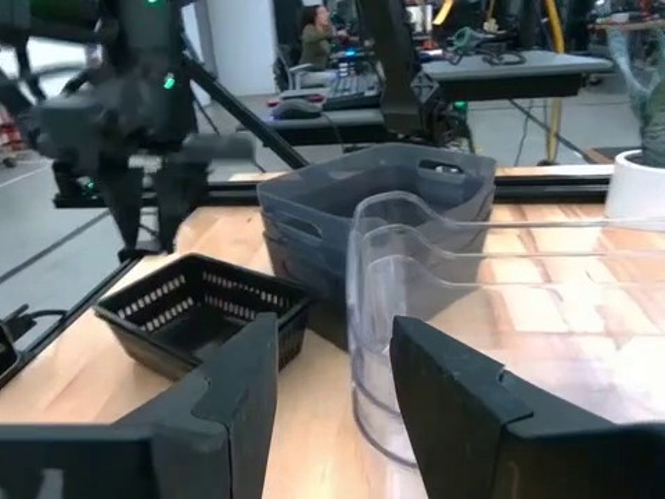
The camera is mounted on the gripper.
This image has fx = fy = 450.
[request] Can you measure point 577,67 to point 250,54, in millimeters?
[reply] 4150 millimeters
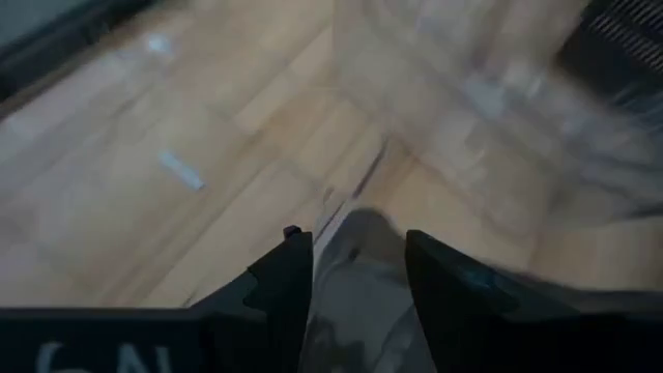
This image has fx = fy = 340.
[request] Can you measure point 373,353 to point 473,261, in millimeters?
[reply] 166 millimeters
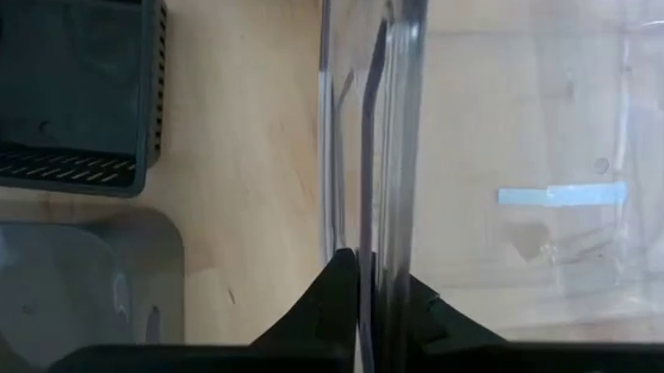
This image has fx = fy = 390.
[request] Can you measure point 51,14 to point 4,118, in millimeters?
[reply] 63 millimeters
